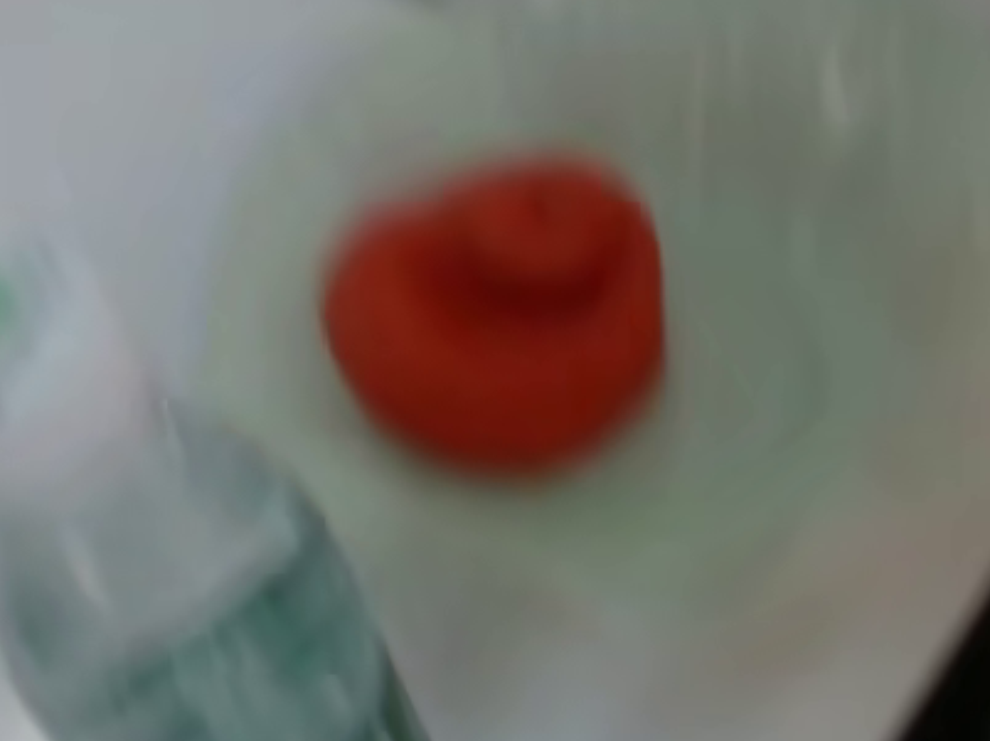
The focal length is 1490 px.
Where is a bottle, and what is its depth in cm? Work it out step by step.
Position in the image: (181, 653)
Opposite edges: (11, 671), (313, 506)
Size in the image = √((313 − 11)² + (671 − 506)²) = 344 px
Real size ≈ 5.6 cm
Distance from the camera = focal length × real size / size in the image = 1490 × 5.6 / 344 = 24.3 cm
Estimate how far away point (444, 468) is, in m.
0.377
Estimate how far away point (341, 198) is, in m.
0.408
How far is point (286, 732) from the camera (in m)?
0.255
